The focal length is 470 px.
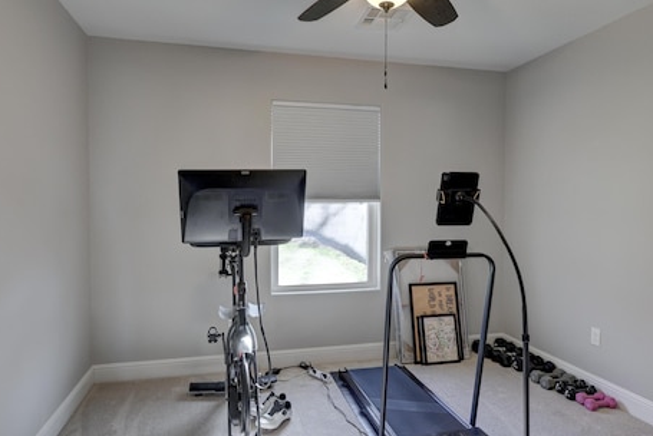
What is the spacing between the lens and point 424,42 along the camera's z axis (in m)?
3.60

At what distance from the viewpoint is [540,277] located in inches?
151

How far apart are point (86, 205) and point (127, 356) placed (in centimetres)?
119

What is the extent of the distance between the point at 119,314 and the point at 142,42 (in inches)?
82.0

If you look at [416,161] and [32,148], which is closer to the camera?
[32,148]

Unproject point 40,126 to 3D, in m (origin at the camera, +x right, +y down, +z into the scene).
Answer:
(-1.54, -0.49, 2.73)

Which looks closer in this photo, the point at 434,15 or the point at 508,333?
the point at 434,15

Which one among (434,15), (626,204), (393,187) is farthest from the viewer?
(393,187)

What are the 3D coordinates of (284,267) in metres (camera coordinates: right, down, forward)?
(-0.34, 0.43, 4.02)

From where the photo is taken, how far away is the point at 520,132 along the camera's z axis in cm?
414

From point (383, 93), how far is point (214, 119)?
1438 millimetres

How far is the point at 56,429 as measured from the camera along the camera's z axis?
9.38 feet

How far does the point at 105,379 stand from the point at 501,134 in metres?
3.97

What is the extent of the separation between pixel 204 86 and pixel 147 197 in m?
0.97

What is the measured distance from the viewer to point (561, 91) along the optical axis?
360cm

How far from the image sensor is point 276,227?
2400mm

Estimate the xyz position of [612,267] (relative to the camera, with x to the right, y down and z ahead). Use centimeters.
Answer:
(199, 34, 307)

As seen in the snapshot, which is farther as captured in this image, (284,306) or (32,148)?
(284,306)

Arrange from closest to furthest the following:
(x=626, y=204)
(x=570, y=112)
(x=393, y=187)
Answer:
(x=626, y=204), (x=570, y=112), (x=393, y=187)

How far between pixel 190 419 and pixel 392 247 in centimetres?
211

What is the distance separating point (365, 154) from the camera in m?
4.09

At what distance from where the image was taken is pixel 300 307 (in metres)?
4.00

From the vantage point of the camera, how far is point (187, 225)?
230 centimetres
